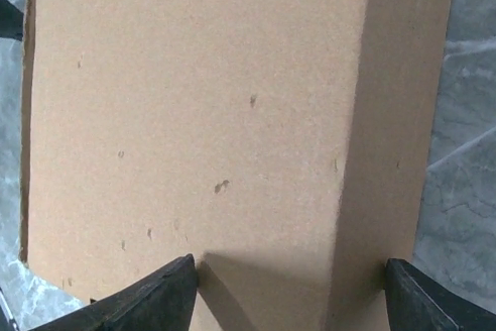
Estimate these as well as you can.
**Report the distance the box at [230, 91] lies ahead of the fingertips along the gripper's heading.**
3.6 cm

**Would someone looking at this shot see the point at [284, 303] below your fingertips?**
yes

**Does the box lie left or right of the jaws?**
left

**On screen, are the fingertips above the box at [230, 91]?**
no

